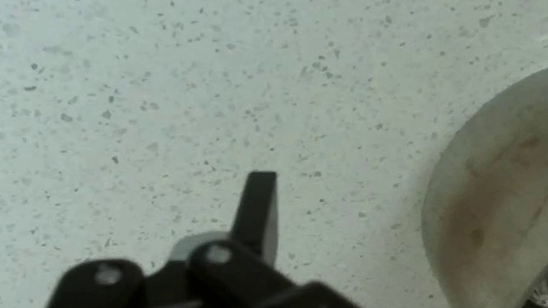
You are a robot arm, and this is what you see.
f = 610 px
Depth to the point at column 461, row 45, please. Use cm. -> Around 26.6 centimetres.
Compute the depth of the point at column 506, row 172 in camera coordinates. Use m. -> 0.239 metres or so.
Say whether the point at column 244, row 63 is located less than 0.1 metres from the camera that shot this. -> No
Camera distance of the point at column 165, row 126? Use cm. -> Roughly 27.0 centimetres from the viewpoint.
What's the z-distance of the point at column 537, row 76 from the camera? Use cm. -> Roughly 27.4 centimetres from the viewpoint.
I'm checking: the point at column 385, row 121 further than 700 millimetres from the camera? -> No
